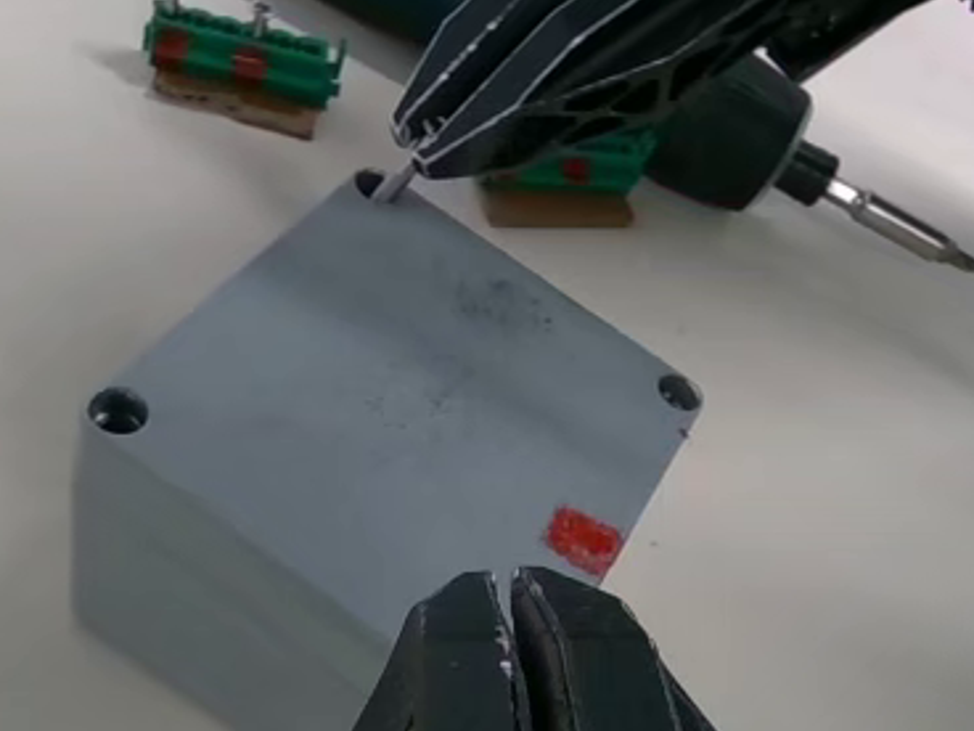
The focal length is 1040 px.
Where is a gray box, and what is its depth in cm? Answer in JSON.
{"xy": [385, 417], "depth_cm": 15.4}
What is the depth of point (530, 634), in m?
0.08
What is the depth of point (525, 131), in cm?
16.8
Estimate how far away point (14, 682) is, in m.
0.16
